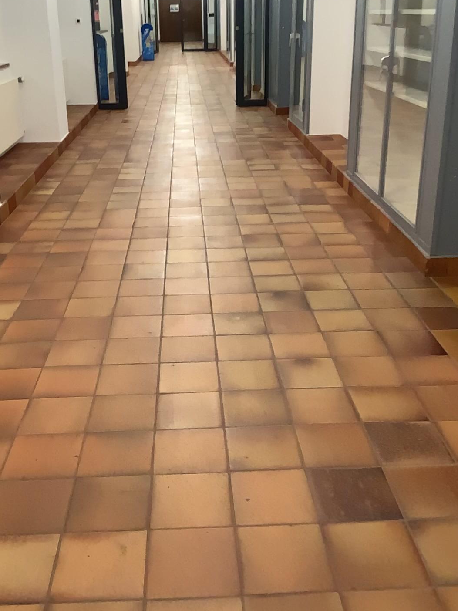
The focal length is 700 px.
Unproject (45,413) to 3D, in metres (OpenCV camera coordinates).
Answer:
(-0.69, 0.40, 2.61)

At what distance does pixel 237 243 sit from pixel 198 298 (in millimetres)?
880

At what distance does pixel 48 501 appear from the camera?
2152 mm

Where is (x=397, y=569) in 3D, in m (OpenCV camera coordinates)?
(0.44, 0.70, 1.91)

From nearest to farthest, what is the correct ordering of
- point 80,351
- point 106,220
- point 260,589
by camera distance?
point 260,589
point 80,351
point 106,220

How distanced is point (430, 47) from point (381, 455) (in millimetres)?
2352

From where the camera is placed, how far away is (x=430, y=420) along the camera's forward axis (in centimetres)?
257

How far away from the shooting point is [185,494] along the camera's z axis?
7.18 feet

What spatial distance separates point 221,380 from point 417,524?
1018 millimetres

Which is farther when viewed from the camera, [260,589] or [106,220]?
[106,220]

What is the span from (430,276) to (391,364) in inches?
41.9

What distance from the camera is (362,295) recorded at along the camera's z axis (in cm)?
361

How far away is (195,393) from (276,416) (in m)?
0.35

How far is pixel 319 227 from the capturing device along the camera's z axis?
4.67m

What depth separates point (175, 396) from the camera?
107 inches

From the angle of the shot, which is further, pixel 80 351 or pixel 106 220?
pixel 106 220

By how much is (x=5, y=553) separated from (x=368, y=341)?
1.80 metres

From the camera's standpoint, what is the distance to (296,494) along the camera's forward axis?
7.17ft

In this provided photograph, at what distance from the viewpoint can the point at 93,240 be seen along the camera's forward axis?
4477mm

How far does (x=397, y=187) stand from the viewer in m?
4.45

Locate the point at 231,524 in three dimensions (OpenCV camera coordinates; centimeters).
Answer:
(1, 63, 207)

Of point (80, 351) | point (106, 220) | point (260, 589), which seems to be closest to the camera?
point (260, 589)
